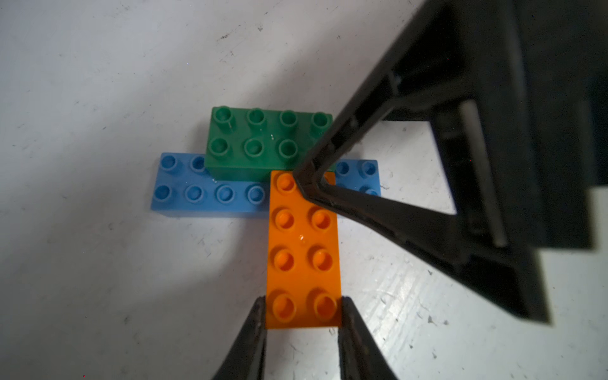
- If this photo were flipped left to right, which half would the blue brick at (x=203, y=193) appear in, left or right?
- Right
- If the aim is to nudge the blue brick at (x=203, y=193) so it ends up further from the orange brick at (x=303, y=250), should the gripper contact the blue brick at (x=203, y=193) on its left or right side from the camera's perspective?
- Right
